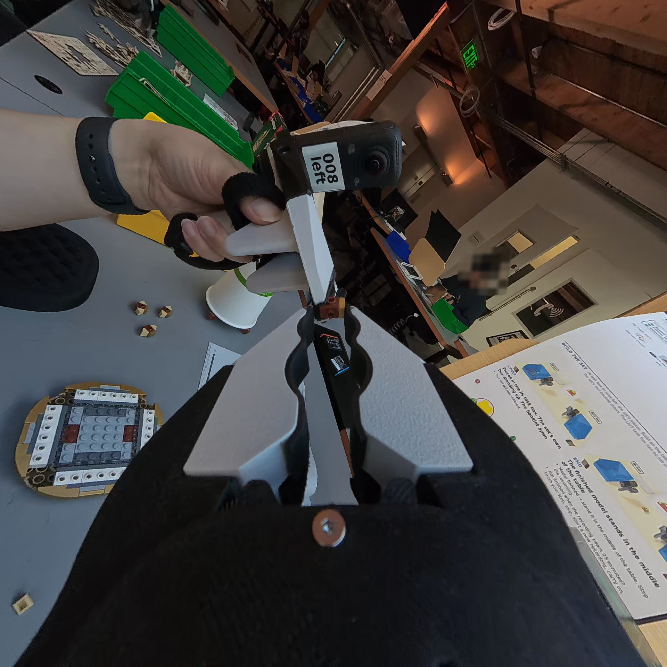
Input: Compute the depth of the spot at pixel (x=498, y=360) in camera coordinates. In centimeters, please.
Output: The spot at pixel (x=498, y=360) is at a depth of 42.8 cm.
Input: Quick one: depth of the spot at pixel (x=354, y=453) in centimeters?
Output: The spot at pixel (x=354, y=453) is at a depth of 47.5 cm.
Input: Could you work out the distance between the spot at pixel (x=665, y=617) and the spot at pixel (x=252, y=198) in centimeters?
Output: The 3D distance between the spot at pixel (x=665, y=617) and the spot at pixel (x=252, y=198) comes to 51.3 cm.
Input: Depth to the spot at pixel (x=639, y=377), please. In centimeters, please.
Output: The spot at pixel (x=639, y=377) sits 35.9 cm from the camera.
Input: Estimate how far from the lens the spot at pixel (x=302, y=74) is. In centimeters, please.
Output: The z-distance from the camera to the spot at pixel (x=302, y=74) is 475.6 cm.
